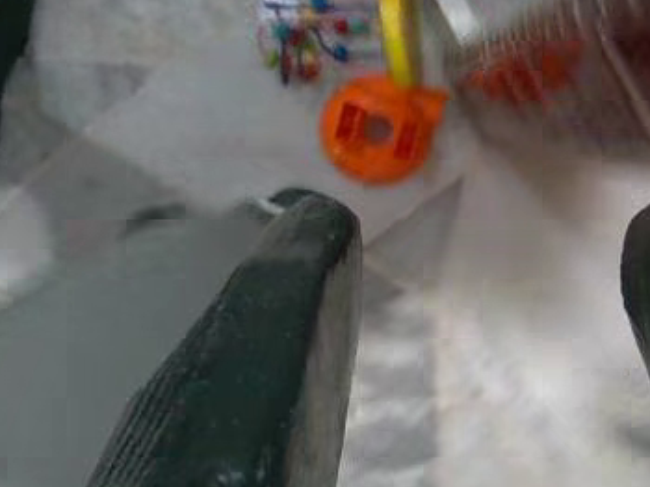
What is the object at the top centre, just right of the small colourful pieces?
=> A round orange disc with a hole
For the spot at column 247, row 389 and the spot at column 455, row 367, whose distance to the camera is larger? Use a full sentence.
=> In terms of distance to the camera, between the spot at column 247, row 389 and the spot at column 455, row 367 the larger belongs to the spot at column 455, row 367.
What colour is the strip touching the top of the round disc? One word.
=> Yellow
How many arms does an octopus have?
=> Eight arms
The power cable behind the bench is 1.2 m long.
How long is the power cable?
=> 1.2 m
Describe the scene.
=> A dark gripper finger reaches in from the bottom over a pale, blurry surface. Near the top are a round orange object with a yellow strip and a cluster of small multicoloured pieces. Part of another dark finger shows at the right edge.
